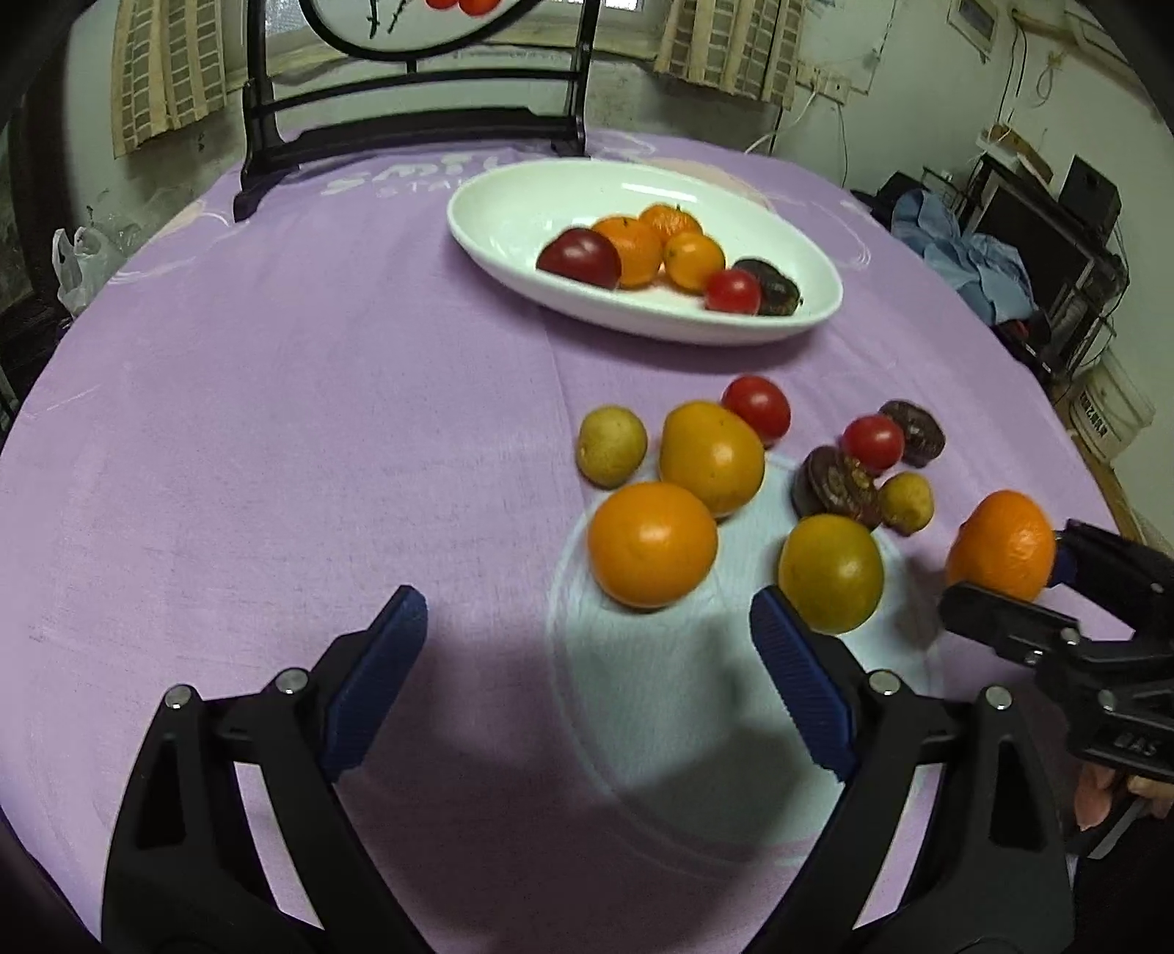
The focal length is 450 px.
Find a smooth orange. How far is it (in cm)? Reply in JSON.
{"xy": [650, 538], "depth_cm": 11.8}
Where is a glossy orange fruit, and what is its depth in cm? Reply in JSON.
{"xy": [637, 243], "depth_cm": 21.4}
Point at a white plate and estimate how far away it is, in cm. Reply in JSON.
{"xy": [511, 210], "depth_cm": 27.6}
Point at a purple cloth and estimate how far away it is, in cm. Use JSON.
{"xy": [299, 412], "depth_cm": 16.0}
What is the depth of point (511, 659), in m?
0.121
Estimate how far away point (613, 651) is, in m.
0.127
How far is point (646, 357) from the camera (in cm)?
21.0
